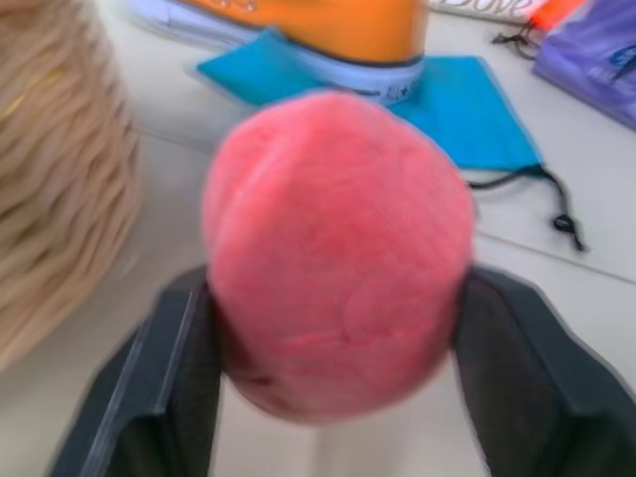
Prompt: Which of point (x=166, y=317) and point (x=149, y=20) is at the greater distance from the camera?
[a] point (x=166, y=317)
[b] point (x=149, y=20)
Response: b

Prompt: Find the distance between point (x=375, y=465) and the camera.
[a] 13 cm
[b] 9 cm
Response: a

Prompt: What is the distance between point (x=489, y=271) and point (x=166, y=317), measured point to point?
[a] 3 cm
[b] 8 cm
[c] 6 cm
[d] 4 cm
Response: c

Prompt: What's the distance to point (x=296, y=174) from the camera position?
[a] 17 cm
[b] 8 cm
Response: b

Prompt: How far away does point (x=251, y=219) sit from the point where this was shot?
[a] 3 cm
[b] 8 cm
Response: b

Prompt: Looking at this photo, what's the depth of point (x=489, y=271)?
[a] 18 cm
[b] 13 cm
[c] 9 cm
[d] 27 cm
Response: c

